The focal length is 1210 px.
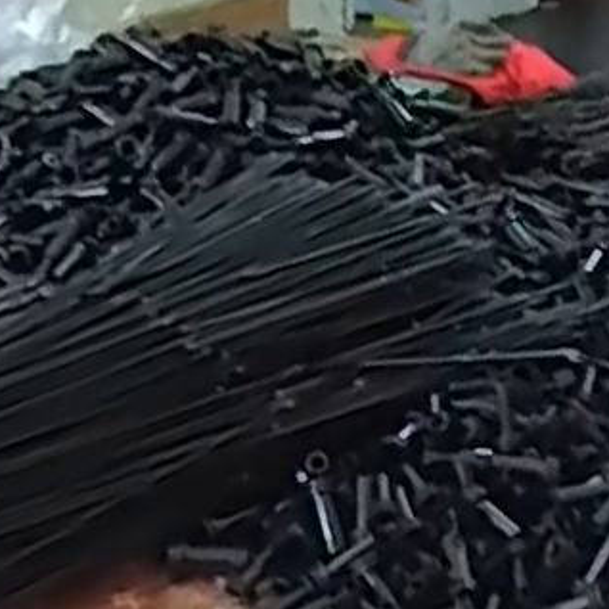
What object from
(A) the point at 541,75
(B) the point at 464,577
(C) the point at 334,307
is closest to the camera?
(B) the point at 464,577

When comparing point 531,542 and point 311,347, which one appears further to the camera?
point 311,347

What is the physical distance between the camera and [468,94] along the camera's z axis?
1.427 meters

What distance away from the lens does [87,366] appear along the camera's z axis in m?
0.733

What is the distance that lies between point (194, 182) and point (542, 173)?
0.332 metres

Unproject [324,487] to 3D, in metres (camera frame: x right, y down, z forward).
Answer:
(0.012, 0.104, 0.700)

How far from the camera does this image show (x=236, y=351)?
2.458 feet

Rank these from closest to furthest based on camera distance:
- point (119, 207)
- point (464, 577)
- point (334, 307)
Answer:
point (464, 577), point (334, 307), point (119, 207)

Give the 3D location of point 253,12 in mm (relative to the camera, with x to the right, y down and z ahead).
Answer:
(-73, -419, 1724)

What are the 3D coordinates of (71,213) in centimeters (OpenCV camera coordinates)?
(-19.6, -7.7, 103.0)

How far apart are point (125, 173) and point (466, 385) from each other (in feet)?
1.399

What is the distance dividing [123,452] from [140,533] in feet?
0.150

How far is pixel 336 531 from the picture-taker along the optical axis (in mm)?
680

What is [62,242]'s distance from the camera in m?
1.012

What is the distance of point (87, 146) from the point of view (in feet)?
3.600

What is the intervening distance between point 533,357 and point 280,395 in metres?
0.171

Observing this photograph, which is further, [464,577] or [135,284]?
[135,284]

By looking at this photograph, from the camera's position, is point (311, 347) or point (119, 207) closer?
point (311, 347)

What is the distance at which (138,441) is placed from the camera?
70.2 cm

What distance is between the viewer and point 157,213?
3.334ft

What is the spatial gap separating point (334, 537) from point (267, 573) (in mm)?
42

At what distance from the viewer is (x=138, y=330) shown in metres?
0.755

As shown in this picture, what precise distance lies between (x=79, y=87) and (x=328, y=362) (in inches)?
20.72
